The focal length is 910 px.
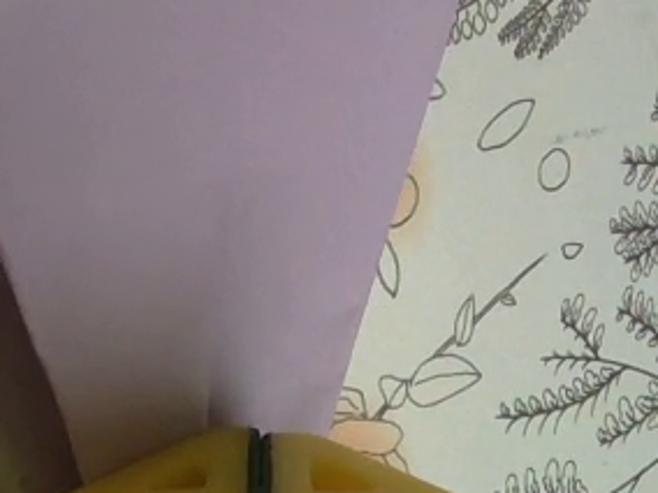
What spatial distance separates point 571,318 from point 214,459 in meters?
0.063

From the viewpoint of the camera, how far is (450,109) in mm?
111

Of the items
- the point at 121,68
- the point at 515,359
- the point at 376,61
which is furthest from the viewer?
the point at 515,359

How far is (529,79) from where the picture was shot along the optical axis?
11.9 centimetres

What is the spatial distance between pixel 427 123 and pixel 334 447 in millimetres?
41

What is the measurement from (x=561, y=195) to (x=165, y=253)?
62 millimetres

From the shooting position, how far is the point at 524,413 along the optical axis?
0.126m

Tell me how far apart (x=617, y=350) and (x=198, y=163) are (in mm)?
78

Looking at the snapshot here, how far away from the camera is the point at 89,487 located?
8.0 cm

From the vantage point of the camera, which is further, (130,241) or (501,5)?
(501,5)

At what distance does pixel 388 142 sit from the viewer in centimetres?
10.3

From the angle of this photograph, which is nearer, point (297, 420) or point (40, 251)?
point (40, 251)

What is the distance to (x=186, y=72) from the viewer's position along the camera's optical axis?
8.4cm

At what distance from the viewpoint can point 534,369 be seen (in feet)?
0.415

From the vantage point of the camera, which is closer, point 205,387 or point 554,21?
point 205,387

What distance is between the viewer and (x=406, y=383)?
11.2cm

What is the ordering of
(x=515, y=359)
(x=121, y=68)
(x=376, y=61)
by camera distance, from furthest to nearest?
1. (x=515, y=359)
2. (x=376, y=61)
3. (x=121, y=68)

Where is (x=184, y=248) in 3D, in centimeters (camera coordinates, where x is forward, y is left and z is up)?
(8.7, 1.4, 0.0)

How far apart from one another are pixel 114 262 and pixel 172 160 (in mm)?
11

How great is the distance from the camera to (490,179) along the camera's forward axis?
0.382ft

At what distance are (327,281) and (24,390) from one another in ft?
0.112

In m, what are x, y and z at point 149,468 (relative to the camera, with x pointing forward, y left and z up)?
(0.083, 0.016, -0.020)

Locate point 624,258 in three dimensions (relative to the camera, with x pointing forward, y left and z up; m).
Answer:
(0.135, -0.042, -0.001)
